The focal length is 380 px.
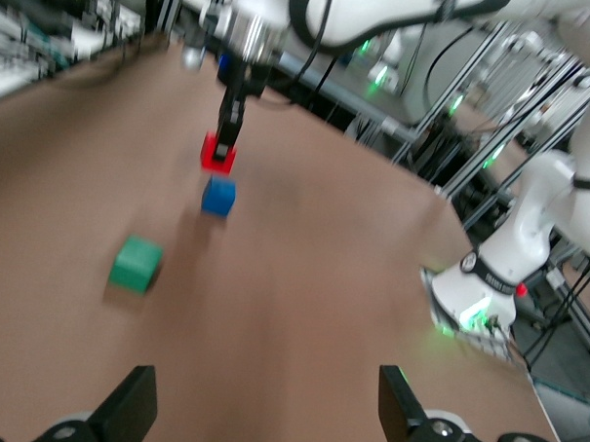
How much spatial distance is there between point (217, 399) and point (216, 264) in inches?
8.95

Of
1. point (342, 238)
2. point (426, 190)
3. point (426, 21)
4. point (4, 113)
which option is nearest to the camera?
point (426, 21)

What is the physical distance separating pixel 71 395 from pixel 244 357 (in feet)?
0.703

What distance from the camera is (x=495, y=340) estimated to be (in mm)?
911

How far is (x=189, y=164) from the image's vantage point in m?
0.794

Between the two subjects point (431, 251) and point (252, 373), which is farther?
point (431, 251)

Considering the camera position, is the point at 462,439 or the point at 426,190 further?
the point at 426,190

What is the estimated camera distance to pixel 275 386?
51.7 cm

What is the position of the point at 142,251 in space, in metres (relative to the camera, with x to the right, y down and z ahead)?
(-0.207, 0.042, 0.511)

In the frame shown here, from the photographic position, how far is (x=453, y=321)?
0.870 meters

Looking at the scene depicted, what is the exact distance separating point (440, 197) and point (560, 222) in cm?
79.0

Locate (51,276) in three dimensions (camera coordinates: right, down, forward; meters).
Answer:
(-0.306, 0.071, 0.468)

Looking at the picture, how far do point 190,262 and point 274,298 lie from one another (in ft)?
0.499

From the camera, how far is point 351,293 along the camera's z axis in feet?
2.478

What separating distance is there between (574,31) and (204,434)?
765 millimetres

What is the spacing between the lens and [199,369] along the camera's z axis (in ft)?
1.572

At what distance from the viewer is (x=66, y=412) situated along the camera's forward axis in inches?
14.72

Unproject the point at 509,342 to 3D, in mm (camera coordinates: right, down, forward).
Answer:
(539, 305, 937)

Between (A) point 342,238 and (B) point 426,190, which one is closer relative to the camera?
(A) point 342,238

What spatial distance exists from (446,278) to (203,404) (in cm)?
66.0

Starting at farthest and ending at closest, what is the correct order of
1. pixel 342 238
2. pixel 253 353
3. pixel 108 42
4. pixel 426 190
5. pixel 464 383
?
1. pixel 426 190
2. pixel 108 42
3. pixel 342 238
4. pixel 464 383
5. pixel 253 353

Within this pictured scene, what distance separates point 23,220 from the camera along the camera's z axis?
1.654 ft

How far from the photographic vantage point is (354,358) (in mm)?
631
